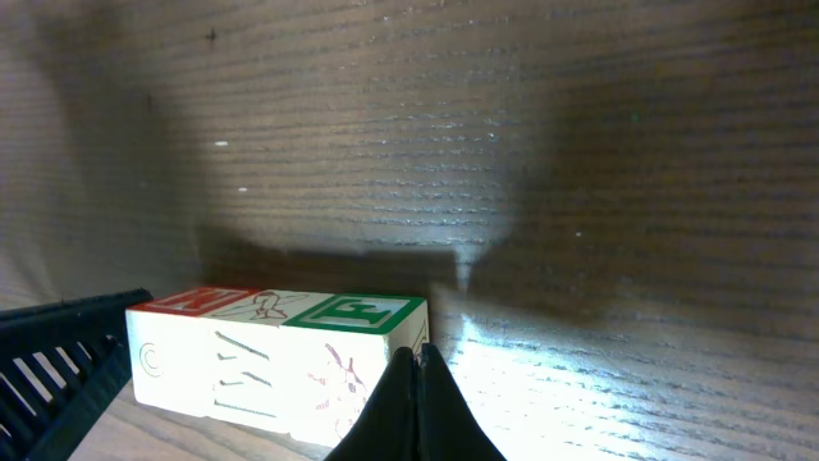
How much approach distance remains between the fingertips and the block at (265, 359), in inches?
Around 0.4 in
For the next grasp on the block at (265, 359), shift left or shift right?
Left
